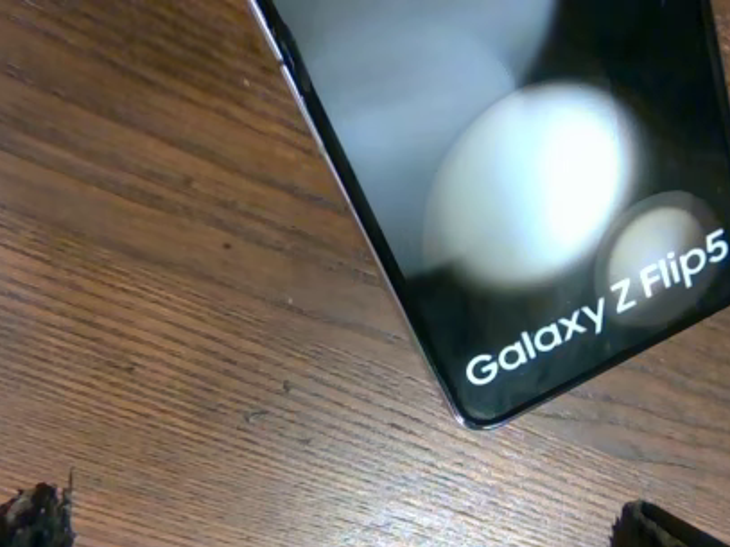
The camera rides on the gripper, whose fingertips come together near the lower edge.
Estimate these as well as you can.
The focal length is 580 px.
**Question:** Does the phone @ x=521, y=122 appear on the left or right relative to the tool tip?
**Answer:** Right

